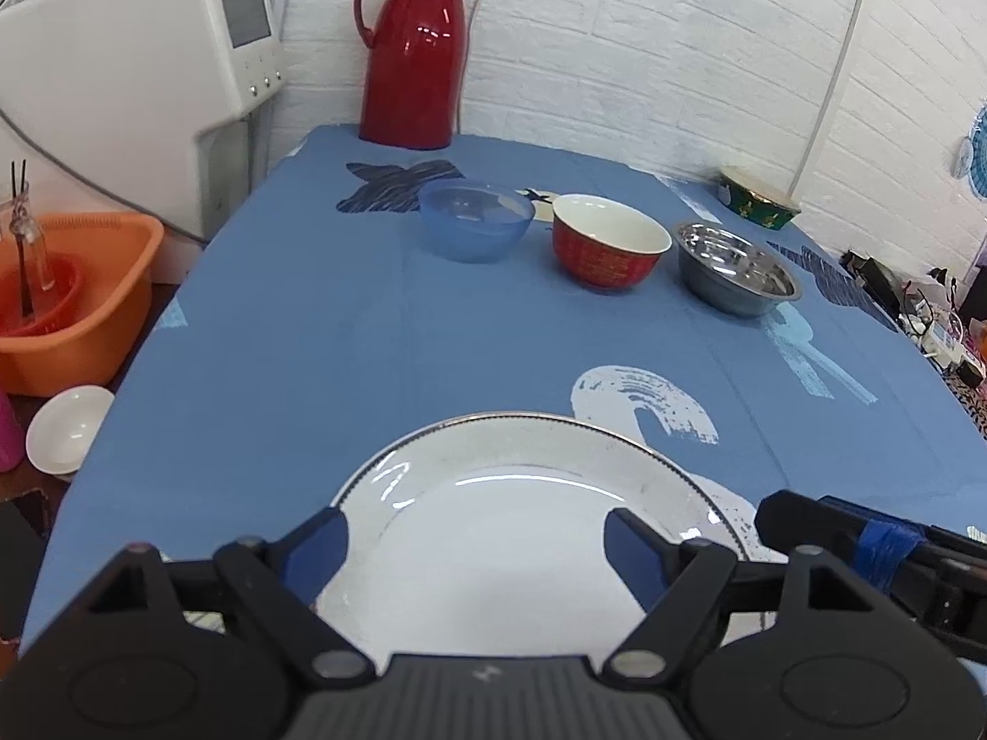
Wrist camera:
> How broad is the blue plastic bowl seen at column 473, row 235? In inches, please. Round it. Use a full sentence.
Side to side, the width of the blue plastic bowl seen at column 473, row 235 is about 3 in.
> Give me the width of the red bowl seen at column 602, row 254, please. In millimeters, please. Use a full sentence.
For the red bowl seen at column 602, row 254, the width is 89 mm.
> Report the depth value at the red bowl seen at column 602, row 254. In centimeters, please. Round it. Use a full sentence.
The z-distance from the camera to the red bowl seen at column 602, row 254 is 38 cm.
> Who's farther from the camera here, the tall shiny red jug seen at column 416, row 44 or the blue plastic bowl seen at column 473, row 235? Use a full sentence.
As for the tall shiny red jug seen at column 416, row 44 and the blue plastic bowl seen at column 473, row 235, the farther away is the tall shiny red jug.
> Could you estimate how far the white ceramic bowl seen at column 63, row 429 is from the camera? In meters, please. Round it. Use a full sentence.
The distance between the lens and the white ceramic bowl seen at column 63, row 429 is 0.37 m.
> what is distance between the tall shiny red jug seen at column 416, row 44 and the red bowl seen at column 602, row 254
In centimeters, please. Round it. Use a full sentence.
Going straight from the tall shiny red jug seen at column 416, row 44 to the red bowl seen at column 602, row 254 covers 43 cm.
